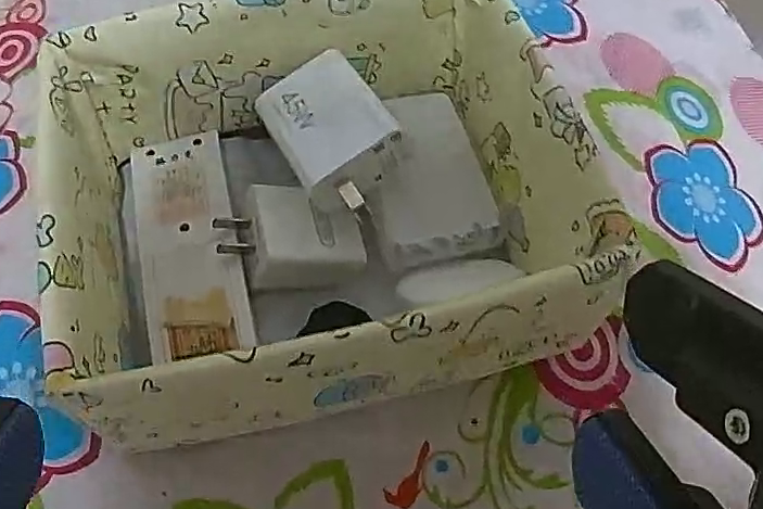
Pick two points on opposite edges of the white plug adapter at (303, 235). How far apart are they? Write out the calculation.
Physical span ≈ 4.8 cm
Endpoints: (252, 238), (361, 232)
Span in pixels = sqrt((361 - 252)^2 + (238 - 232)^2) = 109 px
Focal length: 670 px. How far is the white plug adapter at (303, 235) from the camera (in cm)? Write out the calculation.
Distance from the camera = focal length * physical span / span in pixels = 670 * 4.8 / 109 = 29.5 cm
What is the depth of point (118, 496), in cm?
25.5
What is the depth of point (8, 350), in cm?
28.7
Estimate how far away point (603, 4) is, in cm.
40.4
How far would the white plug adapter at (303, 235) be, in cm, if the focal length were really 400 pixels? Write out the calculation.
Distance from the camera = focal length * physical span / span in pixels = 400 * 4.8 / 109 = 17.6 cm
